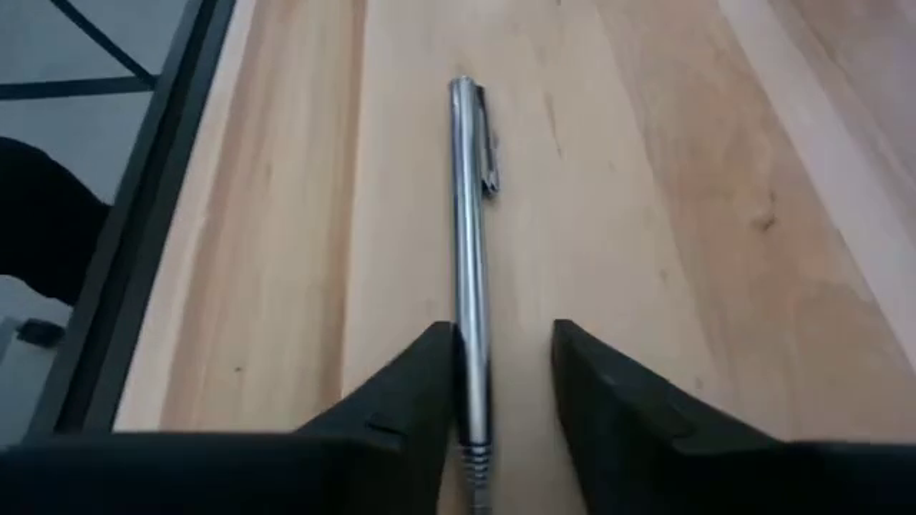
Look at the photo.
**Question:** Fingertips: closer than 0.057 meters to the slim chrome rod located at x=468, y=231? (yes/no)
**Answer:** yes

